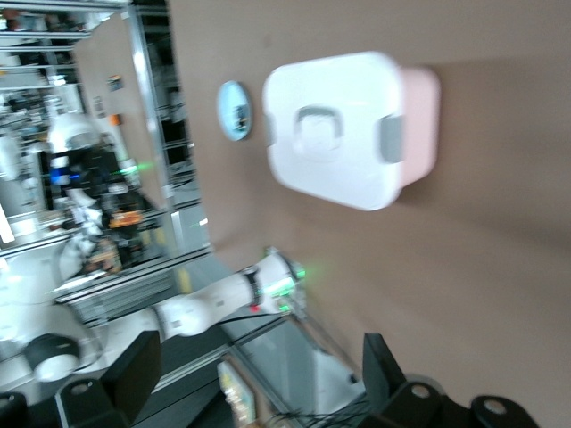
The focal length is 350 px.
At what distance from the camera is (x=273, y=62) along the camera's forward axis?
0.91 metres

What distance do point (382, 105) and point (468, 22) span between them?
18.8 cm

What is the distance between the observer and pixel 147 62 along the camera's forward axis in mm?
1960

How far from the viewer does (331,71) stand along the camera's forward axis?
1.784 ft

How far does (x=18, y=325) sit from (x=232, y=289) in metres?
0.52

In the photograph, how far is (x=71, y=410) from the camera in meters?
0.10

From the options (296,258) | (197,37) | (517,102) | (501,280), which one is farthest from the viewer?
(197,37)

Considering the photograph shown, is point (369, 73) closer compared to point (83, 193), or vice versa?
point (369, 73)

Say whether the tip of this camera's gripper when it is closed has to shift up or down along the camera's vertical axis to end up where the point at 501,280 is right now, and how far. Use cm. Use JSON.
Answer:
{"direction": "down", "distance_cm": 4.8}

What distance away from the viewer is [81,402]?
100mm

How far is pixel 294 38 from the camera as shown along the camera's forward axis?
82.2cm

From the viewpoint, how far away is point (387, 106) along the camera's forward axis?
1.569ft

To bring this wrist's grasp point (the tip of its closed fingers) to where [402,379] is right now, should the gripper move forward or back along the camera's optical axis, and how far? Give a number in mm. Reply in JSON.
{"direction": "back", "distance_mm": 49}

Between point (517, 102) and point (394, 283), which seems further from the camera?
point (394, 283)

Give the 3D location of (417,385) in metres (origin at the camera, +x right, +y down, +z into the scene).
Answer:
(0.040, 0.053, 0.106)

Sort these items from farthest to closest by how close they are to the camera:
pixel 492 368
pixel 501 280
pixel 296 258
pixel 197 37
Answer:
pixel 197 37
pixel 296 258
pixel 492 368
pixel 501 280

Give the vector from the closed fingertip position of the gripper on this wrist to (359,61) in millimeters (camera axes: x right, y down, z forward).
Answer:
(113, -280, 328)

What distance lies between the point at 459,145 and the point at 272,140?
36.1 centimetres

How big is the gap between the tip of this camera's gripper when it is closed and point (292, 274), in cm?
97.5

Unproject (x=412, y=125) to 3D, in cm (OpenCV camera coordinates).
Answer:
(18.7, -13.5, 51.5)

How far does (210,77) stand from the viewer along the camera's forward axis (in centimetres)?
123.9

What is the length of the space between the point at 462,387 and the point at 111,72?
113.38 inches

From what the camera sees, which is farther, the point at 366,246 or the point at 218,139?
the point at 218,139

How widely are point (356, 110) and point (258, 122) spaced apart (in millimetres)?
578

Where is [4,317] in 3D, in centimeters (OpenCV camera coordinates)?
(-58.4, 21.1, 70.4)

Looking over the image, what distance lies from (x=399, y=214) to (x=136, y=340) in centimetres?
63.9

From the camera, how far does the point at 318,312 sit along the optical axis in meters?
1.06
